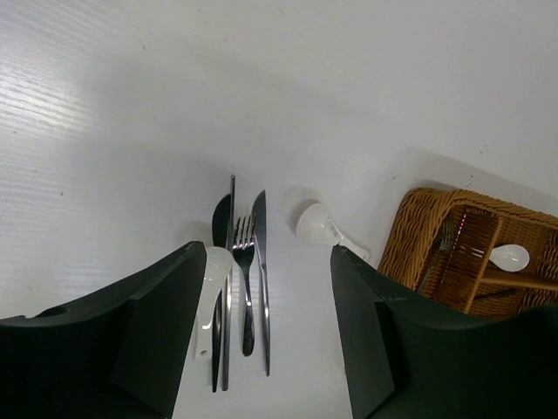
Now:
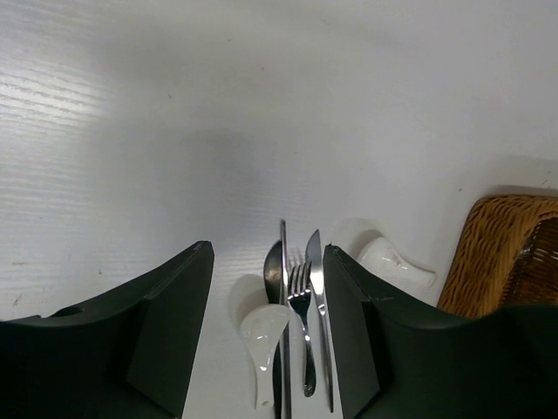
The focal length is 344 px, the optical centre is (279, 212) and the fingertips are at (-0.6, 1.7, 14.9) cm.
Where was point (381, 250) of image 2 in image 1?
[320, 218]
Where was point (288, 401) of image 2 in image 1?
[226, 357]
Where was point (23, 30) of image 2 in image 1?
out of view
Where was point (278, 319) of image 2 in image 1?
[222, 264]
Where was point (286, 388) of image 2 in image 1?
[225, 342]
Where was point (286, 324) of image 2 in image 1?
[229, 271]
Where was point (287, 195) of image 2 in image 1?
[239, 158]
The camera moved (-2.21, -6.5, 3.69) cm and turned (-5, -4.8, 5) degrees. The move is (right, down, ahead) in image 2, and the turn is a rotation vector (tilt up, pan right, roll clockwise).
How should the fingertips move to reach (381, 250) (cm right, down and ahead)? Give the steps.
Same point in image 1: (320, 218)
Lens distortion: small
With the camera's turn undone = (320, 218) rotated by (5, 4.8, -5) degrees = (349, 183)
Disparity in y = 183 − 250 = -67 px
Pixels from centre = 183 − 212 = -29 px
Depth = (focal length × move down − pixels from centre × move ahead) ÷ disparity = (344 × (-6.5) − (-29) × 3.69) ÷ (-67) = (-2236 − (-107.01)) ÷ (-67) = -2128.99 ÷ (-67) = 31.8 cm
Right of the camera = (x − centre x) × depth ÷ focal length = (381 − 279) × 31.8 ÷ 344 = 9.4 cm
Down from the camera = (y − centre y) × depth ÷ focal length = (250 − 212) × 31.8 ÷ 344 = 3.5 cm
From the fingertips = (right, down, depth) − fingertips = (9.4, 3.5, 31.8) − (-0.6, 1.7, 14.9) = (10.0, 1.8, 16.9) cm
If I closed now, would that point be between the fingertips? no
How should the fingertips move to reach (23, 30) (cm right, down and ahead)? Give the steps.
Same point in image 1: out of view, so can't triangulate
Depth by eye ≈ 17.6 cm
Right of the camera ≈ -13.3 cm
Down from the camera ≈ -9.4 cm
From the fingertips = (right, down, depth) − fingertips = (-13.3, -9.4, 17.6) − (-0.6, 1.7, 14.9) = (-12.7, -11.1, 2.7) cm
If I closed now, would that point be between the fingertips? no
